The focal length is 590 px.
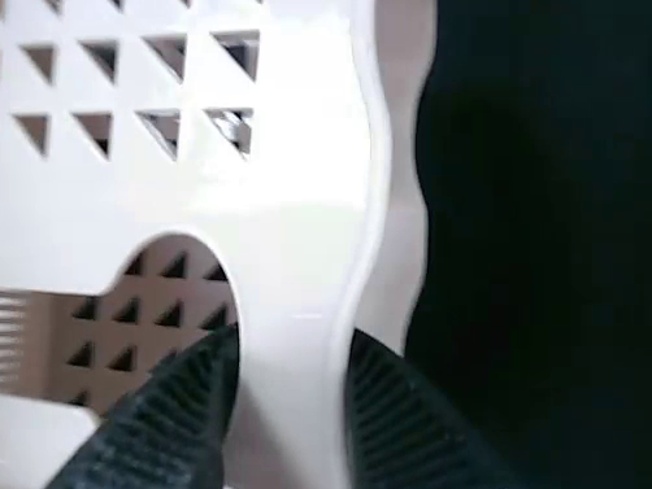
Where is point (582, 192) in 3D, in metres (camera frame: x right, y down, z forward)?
(0.087, -0.018, 0.202)

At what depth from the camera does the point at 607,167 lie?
0.665 feet

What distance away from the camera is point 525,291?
0.654 ft

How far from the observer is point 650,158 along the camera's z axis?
0.20 meters

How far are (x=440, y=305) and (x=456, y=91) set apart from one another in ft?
0.25

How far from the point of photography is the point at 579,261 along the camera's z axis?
0.654 ft

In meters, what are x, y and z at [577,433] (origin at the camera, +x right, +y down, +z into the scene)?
(0.081, 0.061, 0.192)

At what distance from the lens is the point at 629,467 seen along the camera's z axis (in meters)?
0.19

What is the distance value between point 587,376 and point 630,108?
0.09 meters

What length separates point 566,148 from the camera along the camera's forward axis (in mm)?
205

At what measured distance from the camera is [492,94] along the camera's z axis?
209 millimetres

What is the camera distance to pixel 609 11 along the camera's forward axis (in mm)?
210

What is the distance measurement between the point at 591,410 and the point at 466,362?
0.137 ft

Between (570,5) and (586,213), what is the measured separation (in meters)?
0.07

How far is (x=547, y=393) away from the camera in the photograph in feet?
0.64

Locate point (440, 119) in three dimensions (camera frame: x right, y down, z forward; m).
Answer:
(0.040, -0.044, 0.209)

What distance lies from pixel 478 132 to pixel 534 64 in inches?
1.23
